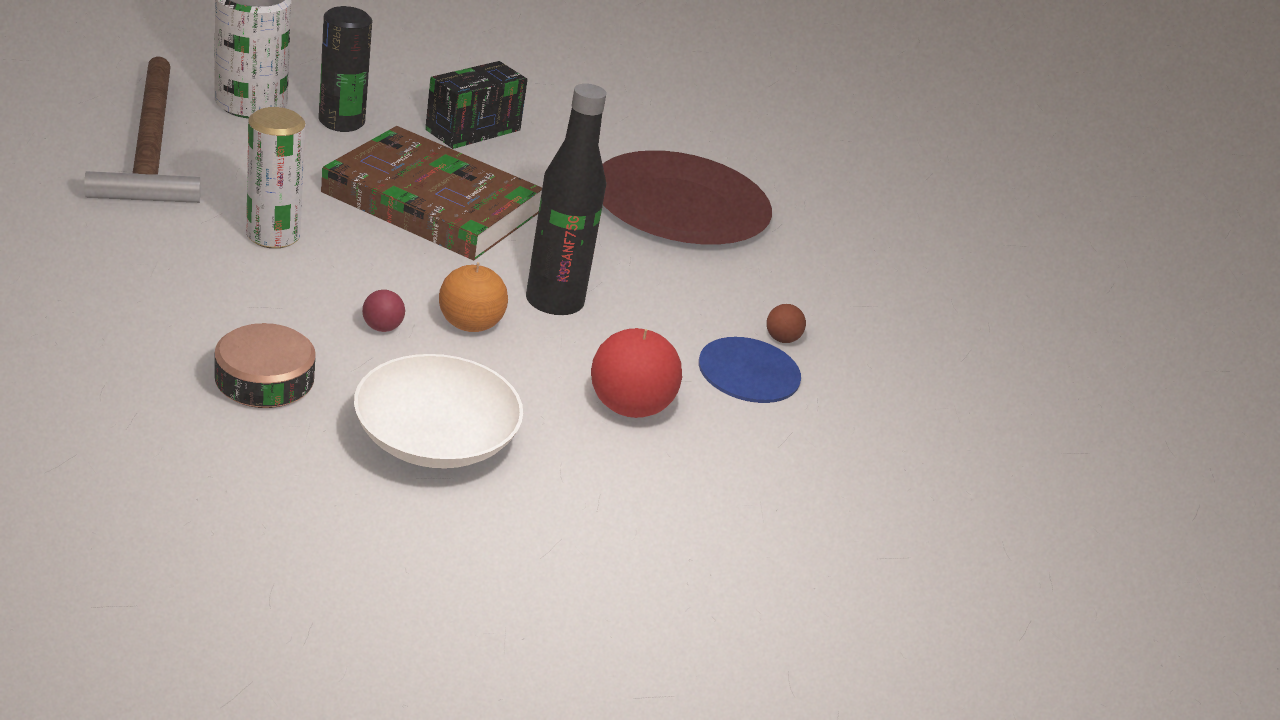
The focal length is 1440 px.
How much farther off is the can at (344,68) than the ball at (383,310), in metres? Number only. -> 0.27
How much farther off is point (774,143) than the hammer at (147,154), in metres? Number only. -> 0.33
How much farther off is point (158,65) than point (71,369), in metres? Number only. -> 0.42
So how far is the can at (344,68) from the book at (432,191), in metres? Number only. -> 0.20
